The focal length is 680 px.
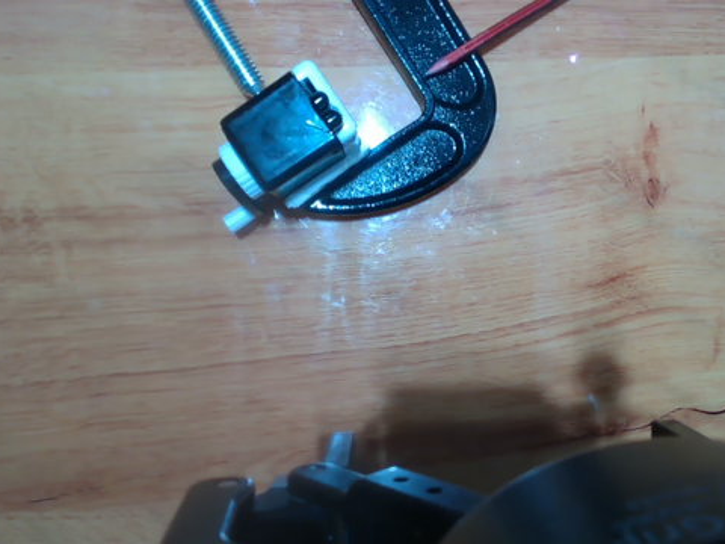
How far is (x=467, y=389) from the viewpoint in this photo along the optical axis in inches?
16.73

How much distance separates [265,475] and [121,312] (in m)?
0.135

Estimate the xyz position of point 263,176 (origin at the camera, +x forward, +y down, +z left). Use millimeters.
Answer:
(346, -48, 50)

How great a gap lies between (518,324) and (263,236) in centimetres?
16.9

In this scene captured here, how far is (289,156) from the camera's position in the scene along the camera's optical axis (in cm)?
34.4

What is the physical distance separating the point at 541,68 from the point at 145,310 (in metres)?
0.287

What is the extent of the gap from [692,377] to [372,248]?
0.215 metres

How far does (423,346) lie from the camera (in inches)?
16.75

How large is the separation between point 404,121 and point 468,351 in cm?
14.9

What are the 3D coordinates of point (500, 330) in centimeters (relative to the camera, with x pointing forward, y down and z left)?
(42.4, 3.6, -8.6)

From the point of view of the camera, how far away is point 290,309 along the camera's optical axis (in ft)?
1.402

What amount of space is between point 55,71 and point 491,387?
13.17 inches

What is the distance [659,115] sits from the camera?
41.9 centimetres

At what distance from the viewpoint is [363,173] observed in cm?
41.0

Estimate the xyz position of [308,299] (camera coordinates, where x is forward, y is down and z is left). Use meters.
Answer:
(0.427, 0.017, 0.033)

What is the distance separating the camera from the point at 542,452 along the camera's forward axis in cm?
42.4

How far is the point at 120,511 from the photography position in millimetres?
431

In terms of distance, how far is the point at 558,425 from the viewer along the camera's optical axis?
424 millimetres
